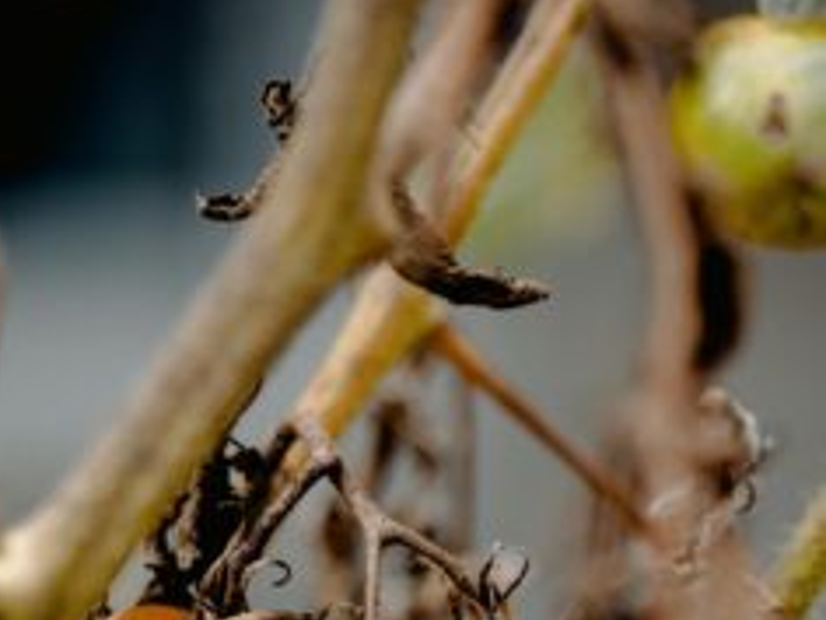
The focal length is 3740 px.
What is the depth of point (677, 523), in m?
0.511
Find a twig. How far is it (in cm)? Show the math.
Position in the image: (540, 425)
Endpoints: (435, 331), (656, 537)
Apparent size = √((656 − 435)² + (537 − 331)²) = 302 px
Physical size ≈ 4.4 cm
Depth = focal length × physical size / apparent size = 3740 × 4.4 / 302 = 54.5 cm
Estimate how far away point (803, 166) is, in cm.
48.6
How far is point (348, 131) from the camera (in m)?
0.376
